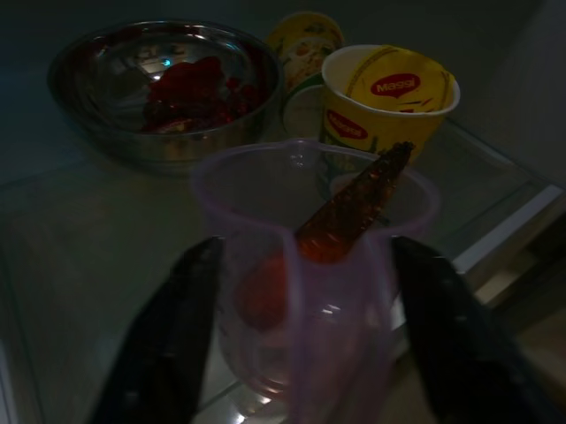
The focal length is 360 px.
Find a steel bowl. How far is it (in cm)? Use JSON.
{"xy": [99, 79], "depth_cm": 28.3}
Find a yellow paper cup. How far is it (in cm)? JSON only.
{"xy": [356, 125], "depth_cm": 23.5}
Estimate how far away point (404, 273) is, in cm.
9.7
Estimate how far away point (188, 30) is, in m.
0.34
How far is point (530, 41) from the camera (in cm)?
31.8
